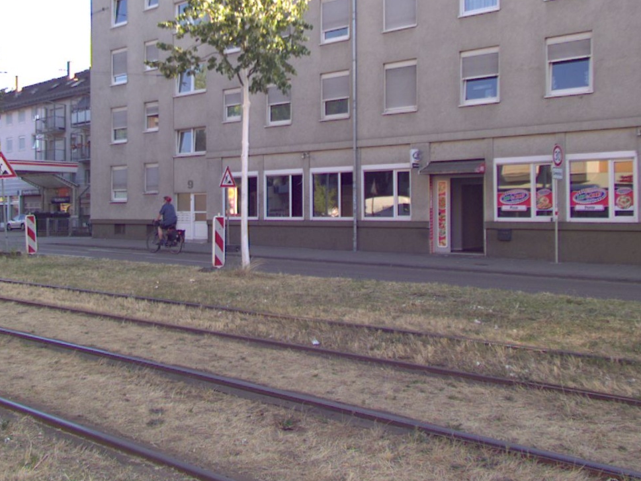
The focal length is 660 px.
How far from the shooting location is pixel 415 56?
71.1 ft

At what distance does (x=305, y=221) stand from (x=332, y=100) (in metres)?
4.33

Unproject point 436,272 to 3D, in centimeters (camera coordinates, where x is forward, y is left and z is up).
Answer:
(1762, -291, -78)

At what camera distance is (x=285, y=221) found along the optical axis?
2484cm

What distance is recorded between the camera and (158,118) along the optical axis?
28199 mm

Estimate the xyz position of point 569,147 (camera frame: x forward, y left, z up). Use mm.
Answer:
(19430, -6855, 2554)

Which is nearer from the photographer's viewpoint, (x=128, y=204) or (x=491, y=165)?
(x=491, y=165)

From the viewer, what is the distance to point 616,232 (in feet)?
62.1

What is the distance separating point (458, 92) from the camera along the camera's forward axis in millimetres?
21028

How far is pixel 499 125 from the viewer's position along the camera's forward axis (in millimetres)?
20343

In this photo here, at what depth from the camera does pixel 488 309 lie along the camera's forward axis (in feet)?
29.1

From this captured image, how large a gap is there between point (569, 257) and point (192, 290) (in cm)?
1235

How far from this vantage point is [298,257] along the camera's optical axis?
2152 centimetres

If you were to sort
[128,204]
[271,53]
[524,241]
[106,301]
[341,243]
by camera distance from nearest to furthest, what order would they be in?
1. [106,301]
2. [271,53]
3. [524,241]
4. [341,243]
5. [128,204]

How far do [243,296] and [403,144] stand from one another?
1282 centimetres

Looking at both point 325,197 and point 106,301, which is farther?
point 325,197

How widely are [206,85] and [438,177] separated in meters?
10.7

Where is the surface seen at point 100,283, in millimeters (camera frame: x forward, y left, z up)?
(12395, 4242, -821)

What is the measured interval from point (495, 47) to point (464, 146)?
2.99m

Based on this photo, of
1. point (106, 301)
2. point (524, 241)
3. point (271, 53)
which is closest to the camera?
point (106, 301)

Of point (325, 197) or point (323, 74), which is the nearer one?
point (323, 74)

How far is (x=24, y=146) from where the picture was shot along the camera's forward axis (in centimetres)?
6102

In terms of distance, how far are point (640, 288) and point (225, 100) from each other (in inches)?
665
